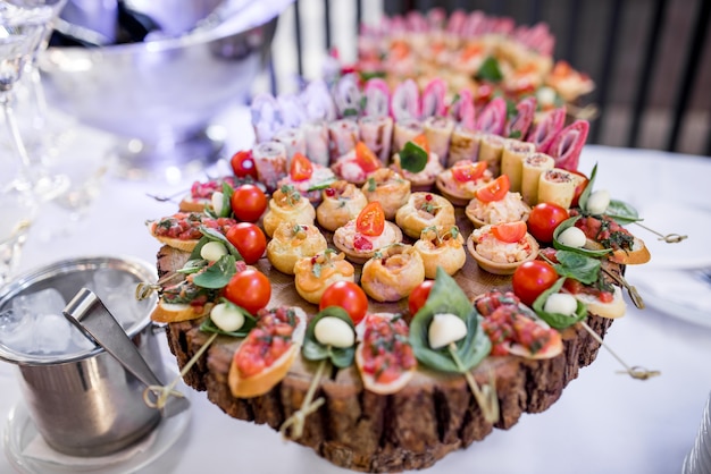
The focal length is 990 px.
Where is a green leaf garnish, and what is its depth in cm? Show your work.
Pixel: (324, 349)
Edges: (326, 307), (333, 364)
Apparent size = √((333 - 326)² + (364 - 307)²) = 57 px
Physical size ≈ 3.8 cm
Distance from the camera = focal length · physical size / apparent size = 990 · 3.8 / 57 = 66.0 cm
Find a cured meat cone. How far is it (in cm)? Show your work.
Pixel: (569, 145)
Edges: (559, 167), (582, 120)
Apparent size = √((582 - 559)² + (167 - 120)²) = 52 px
Physical size ≈ 4.4 cm
Distance from the camera = focal length · physical size / apparent size = 990 · 4.4 / 52 = 83.8 cm
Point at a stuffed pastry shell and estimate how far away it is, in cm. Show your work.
Pixel: (392, 273)
Edges: (365, 290), (420, 256)
Apparent size = √((420 - 365)² + (290 - 256)²) = 65 px
Physical size ≈ 4.7 cm
Distance from the camera = focal length · physical size / apparent size = 990 · 4.7 / 65 = 71.6 cm
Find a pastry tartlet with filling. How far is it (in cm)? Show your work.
Pixel: (366, 234)
Edges: (339, 248), (389, 221)
Apparent size = √((389 - 339)² + (248 - 221)²) = 57 px
Physical size ≈ 4.4 cm
Distance from the camera = focal length · physical size / apparent size = 990 · 4.4 / 57 = 76.4 cm
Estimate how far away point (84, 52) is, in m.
0.977
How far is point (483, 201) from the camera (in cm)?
78.7
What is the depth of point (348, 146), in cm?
88.5
